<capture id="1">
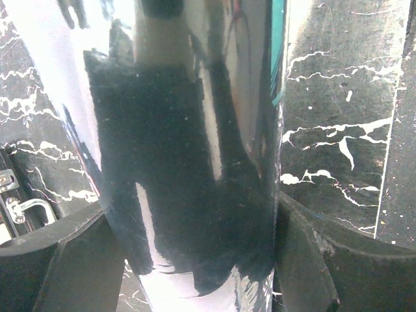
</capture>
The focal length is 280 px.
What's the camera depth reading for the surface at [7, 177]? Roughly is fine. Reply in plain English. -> Close to 14 inches.
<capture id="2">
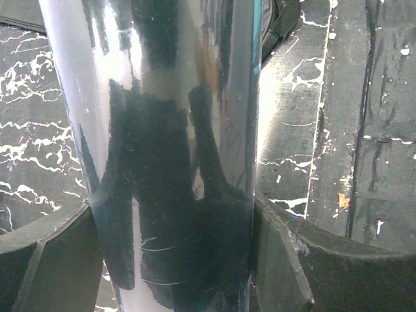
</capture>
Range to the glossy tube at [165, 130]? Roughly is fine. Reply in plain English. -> Somewhere near 3 inches.
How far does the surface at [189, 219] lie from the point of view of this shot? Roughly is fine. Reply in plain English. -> It's 3 inches away.
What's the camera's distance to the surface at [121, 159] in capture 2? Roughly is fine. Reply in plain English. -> About 3 inches from the camera.
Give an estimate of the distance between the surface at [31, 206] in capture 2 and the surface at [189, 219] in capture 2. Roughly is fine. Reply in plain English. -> Looks like 15 inches.
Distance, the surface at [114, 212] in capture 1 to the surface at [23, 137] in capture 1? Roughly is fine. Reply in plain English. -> 14 inches or so.
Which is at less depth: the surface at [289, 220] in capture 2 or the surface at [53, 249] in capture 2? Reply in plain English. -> the surface at [53, 249] in capture 2
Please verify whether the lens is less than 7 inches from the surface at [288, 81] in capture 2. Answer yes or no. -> No
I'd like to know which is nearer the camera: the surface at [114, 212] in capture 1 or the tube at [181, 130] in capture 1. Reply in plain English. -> It's the tube at [181, 130] in capture 1.
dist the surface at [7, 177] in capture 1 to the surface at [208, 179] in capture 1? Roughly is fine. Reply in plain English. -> The distance is about 15 inches.
